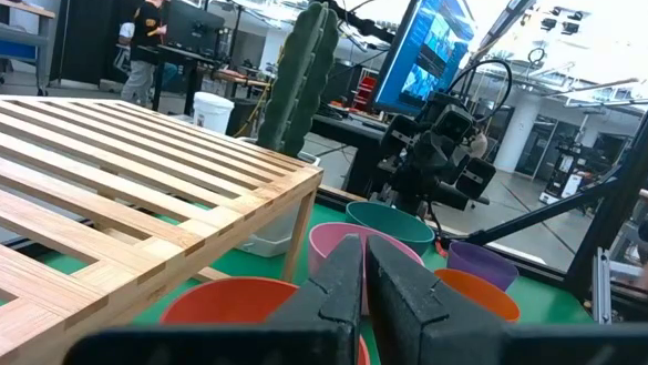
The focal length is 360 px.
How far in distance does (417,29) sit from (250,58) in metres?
4.340

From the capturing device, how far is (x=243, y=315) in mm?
320

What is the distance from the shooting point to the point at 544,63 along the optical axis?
4.749m

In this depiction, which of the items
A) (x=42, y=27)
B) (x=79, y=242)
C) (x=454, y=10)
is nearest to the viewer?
(x=79, y=242)

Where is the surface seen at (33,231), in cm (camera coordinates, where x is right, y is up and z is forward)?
(-11.6, -2.0, 14.5)

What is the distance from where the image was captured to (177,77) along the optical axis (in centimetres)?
488.6

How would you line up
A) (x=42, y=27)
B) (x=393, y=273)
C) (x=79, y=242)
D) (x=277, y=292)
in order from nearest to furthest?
(x=393, y=273), (x=79, y=242), (x=277, y=292), (x=42, y=27)

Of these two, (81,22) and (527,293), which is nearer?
(527,293)

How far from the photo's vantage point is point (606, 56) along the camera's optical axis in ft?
14.568

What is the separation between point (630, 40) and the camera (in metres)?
4.316

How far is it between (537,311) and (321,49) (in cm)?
54.7

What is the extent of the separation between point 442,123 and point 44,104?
20.47 inches

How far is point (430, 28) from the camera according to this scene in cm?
113.6

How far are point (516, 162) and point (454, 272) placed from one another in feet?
16.764

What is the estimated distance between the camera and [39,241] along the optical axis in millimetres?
144

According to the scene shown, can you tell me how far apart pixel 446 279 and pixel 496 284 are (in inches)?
5.29

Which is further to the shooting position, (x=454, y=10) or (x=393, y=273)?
(x=454, y=10)

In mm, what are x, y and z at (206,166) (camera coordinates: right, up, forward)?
(-88, 12, 270)

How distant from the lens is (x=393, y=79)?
1.077 metres

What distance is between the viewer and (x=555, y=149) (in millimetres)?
4753

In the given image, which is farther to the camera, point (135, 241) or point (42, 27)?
point (42, 27)

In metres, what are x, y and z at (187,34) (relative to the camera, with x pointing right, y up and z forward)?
(-1.740, 1.884, 4.626)

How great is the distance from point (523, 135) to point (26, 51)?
20.874 feet
